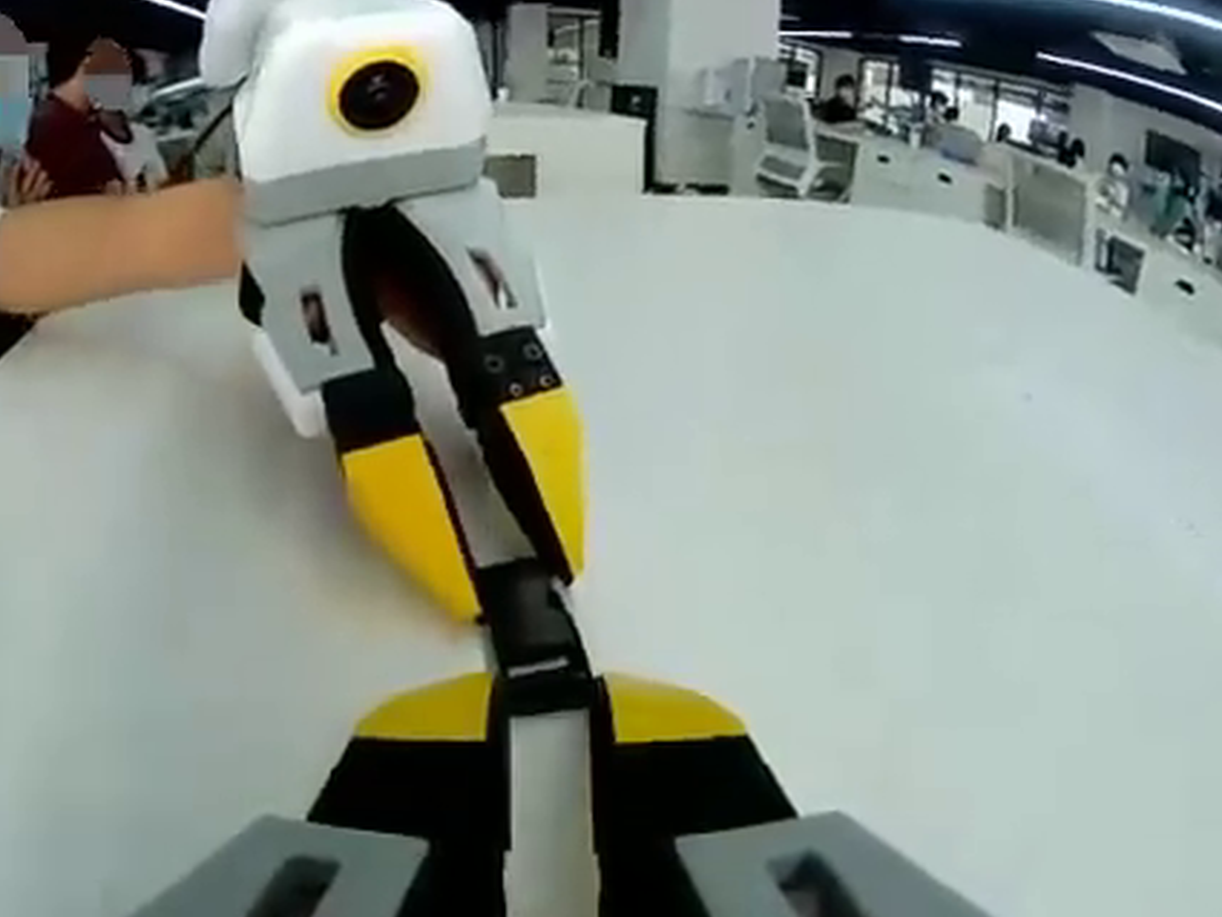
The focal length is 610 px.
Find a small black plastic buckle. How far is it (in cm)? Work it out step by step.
Position in the image: (544, 671)
Endpoints: (492, 646), (576, 628)
Size in the image = √((576 - 492)² + (646 - 628)²) = 86 px
Actual size ≈ 2.0 cm
Depth = focal length × actual size / size in the image = 610 × 2.0 / 86 = 14.2 cm
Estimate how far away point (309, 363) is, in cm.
15.3
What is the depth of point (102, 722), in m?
0.11
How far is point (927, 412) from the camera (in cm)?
24.2
